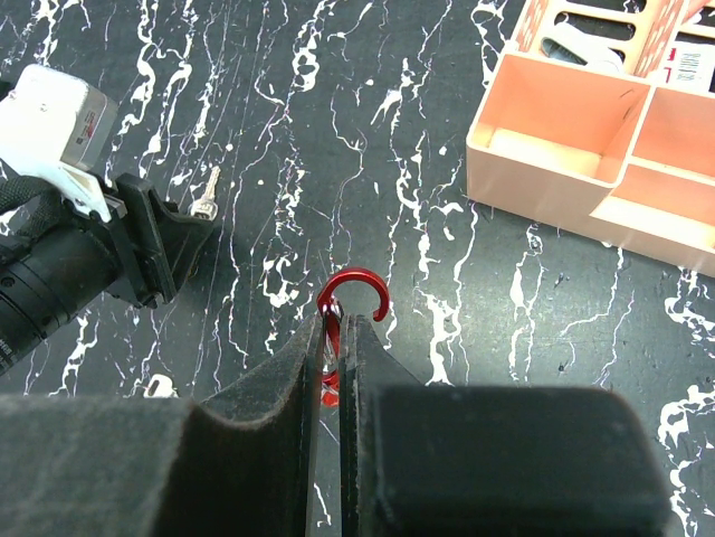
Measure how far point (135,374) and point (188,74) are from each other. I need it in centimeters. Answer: Approximately 28.2 centimeters.
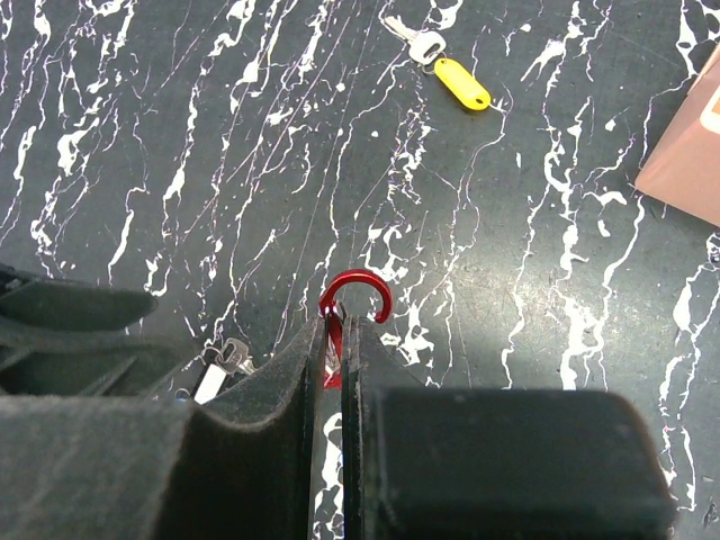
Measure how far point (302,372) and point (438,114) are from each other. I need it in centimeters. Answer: Approximately 26.2 centimeters.
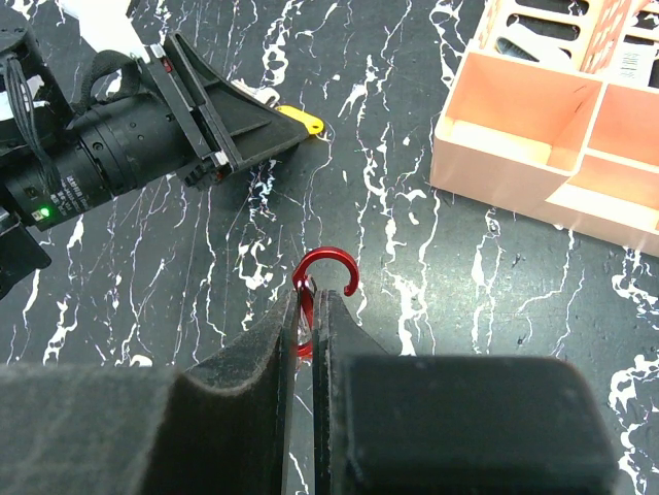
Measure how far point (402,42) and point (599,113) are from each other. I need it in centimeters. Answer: Approximately 18.0 centimeters.
